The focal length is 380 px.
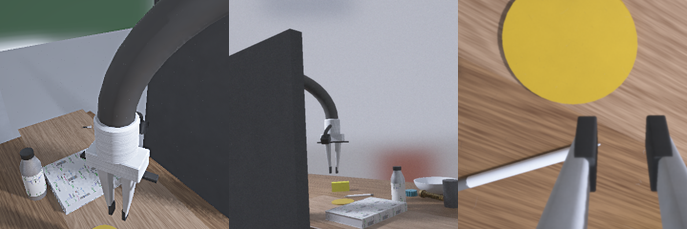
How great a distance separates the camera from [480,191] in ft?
1.079

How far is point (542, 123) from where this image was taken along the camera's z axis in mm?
288

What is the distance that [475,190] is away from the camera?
32.8 centimetres

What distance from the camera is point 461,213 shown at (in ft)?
1.129

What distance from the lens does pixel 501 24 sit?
0.815ft

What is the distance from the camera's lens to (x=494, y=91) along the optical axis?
0.906 feet

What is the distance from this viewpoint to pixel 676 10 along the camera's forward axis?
0.234 meters

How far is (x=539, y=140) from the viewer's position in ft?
0.972
